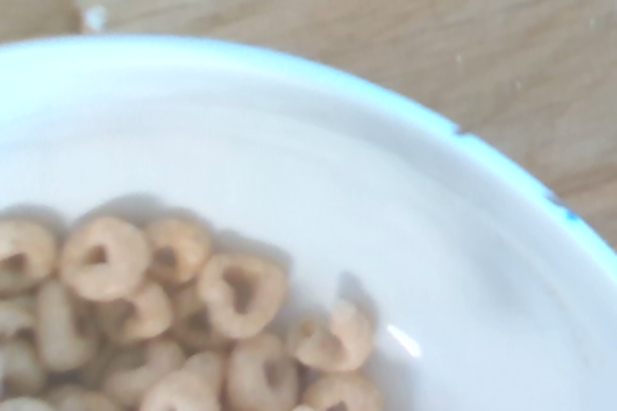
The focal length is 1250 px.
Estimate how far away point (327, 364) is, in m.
0.181
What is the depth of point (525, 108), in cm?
19.7
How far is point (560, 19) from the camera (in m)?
0.198
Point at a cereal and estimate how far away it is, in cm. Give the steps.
Location: (15, 253)
Edges: (13, 219), (13, 294)
Size in pixels = 294 - 219 = 75 px
Real size ≈ 1.1 cm
Distance = focal length * real size / size in pixels = 1250 * 1.1 / 75 = 18.3 cm
